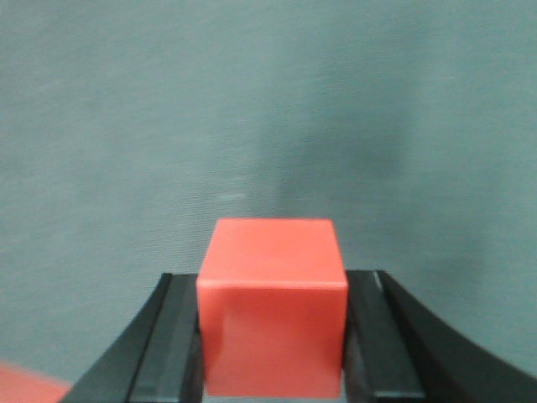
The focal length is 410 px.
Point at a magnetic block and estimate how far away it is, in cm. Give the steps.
Location: (273, 289)
Edge pixels: (198, 306), (345, 308)
Span in the image = sqrt((345 - 198)^2 + (308 - 306)^2) = 147 px
True span ≈ 3.3 cm
Distance = focal length * true span / span in the image = 410 * 3.3 / 147 = 9.2 cm
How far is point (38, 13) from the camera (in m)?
0.29
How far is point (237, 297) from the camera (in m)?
0.09
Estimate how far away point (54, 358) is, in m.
0.27
